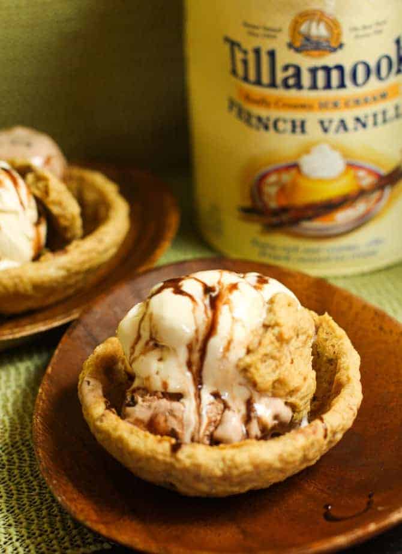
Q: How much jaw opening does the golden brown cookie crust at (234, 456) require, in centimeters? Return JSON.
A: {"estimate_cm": 9.5}
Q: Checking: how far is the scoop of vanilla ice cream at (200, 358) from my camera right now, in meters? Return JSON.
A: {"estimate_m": 0.454}
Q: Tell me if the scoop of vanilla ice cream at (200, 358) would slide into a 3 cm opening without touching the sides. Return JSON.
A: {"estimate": false}
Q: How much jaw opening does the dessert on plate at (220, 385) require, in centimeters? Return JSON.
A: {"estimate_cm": 10.5}
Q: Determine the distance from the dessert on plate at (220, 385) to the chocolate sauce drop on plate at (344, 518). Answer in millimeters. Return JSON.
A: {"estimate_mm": 67}
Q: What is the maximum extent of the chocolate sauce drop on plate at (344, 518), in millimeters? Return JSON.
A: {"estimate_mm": 19}
